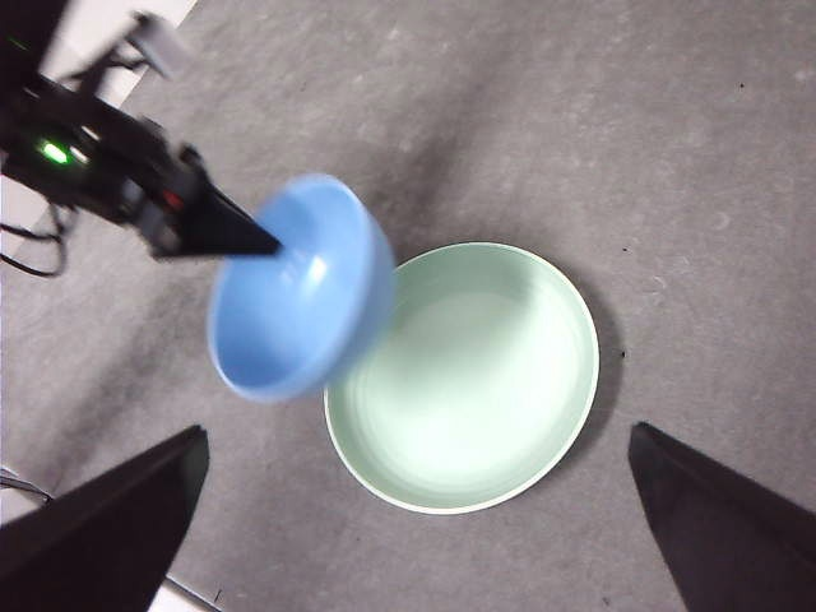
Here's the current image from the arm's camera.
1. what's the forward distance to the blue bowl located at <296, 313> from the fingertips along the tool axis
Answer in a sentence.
Measured along the approach axis, the fingertips are short of the blue bowl located at <296, 313> by 29.4 cm.
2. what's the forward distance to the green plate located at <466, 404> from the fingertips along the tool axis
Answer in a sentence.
Measured along the approach axis, the fingertips are short of the green plate located at <466, 404> by 24.1 cm.
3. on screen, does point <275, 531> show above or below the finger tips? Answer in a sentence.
Point <275, 531> appears below the finger tips in the picture.
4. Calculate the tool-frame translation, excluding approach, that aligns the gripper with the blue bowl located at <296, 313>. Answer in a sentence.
The sideways and vertical offset from the gripper's axis to the blue bowl located at <296, 313> is 9.1 cm to the left and 8.9 cm down.
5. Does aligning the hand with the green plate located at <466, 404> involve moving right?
Yes
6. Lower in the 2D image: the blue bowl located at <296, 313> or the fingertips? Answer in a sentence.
In the 2D image, the fingertips appear lower than the blue bowl located at <296, 313>.
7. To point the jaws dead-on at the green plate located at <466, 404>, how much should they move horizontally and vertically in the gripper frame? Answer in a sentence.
Aligning the claw with the green plate located at <466, 404> in the tool frame takes 3.3 cm to the right and 13.7 cm down.
